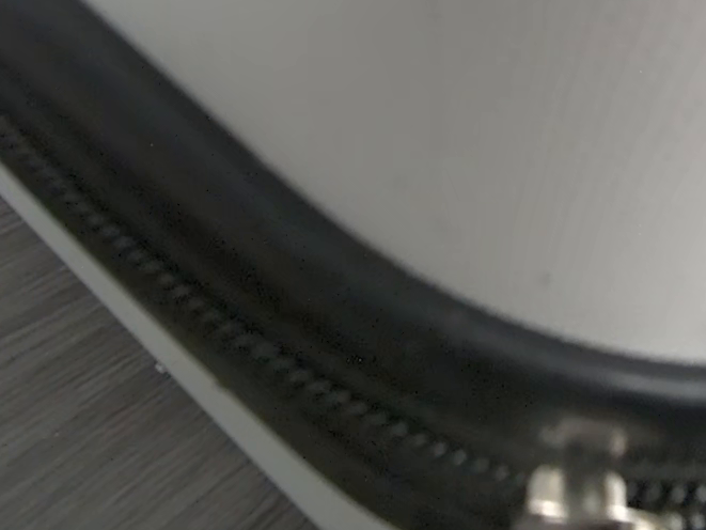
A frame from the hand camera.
Question: From this vantage point, how far off is the spot at (21, 454)? I need it in cm. No need to be exact.
Answer: 18 centimeters

Question: Estimate the distance that separates the spot at (151, 430) and the spot at (17, 279). I need it in cm. No need to be exact.
Answer: 6 centimeters

Question: I'm checking: the spot at (17, 279) further than 40 centimeters from the camera? (Y/N)
Answer: N

Question: What's the camera depth reading for the spot at (151, 430)? I need it in cm. No need to be exact.
Answer: 18 centimeters

Question: what is distance of the spot at (63, 518) to the camera
I need it in cm. No need to be exact.
Answer: 17 centimeters

